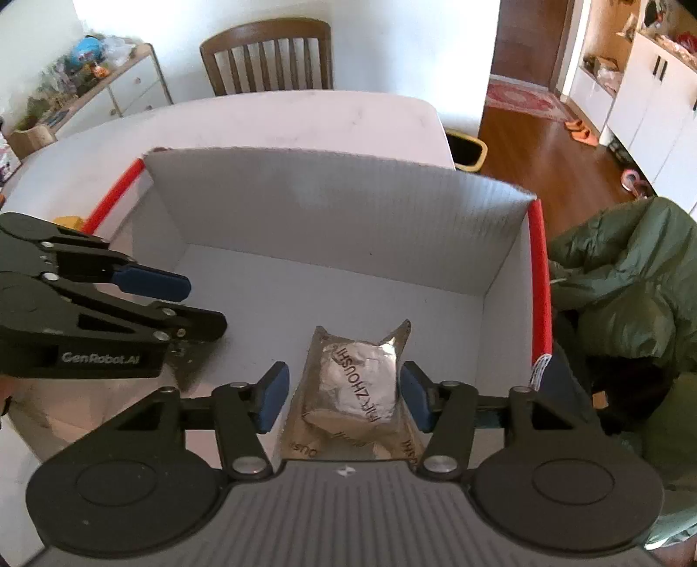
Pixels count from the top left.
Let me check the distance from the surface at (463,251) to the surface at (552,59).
299.3 cm
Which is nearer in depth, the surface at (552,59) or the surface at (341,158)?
Going with the surface at (341,158).
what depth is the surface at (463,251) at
The surface at (463,251) sits about 20.3 cm away.
